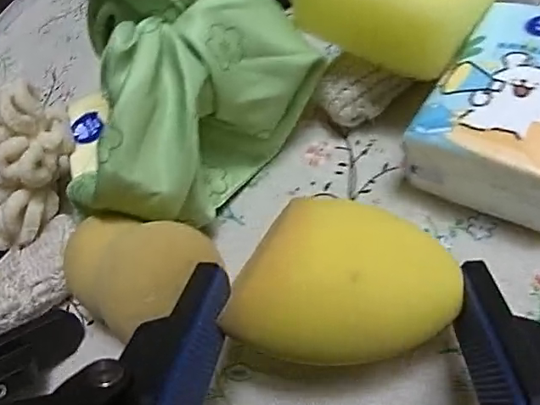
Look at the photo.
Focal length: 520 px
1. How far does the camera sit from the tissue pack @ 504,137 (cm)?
13.8 centimetres
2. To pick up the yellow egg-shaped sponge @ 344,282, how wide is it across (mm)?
41 millimetres
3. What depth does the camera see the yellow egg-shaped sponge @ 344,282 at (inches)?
3.8 inches
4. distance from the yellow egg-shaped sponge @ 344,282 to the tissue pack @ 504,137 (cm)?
6.7 centimetres
